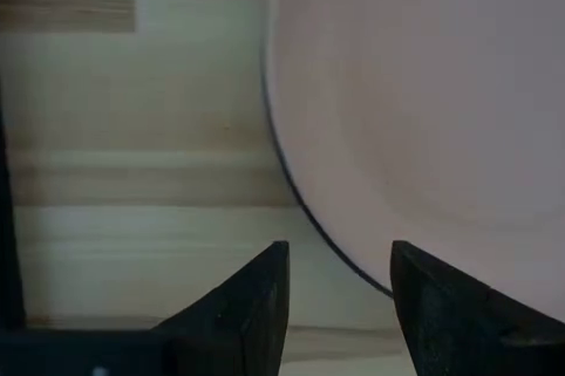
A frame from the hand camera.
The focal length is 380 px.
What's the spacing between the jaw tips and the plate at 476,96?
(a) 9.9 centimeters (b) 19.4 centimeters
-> (a)
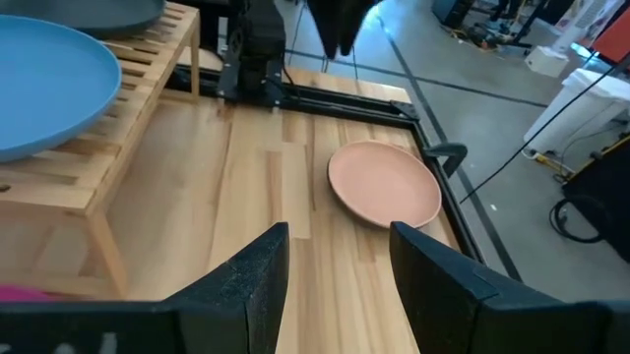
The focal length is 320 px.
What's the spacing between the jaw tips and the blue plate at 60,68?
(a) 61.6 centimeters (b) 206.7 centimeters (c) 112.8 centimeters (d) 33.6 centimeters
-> (d)
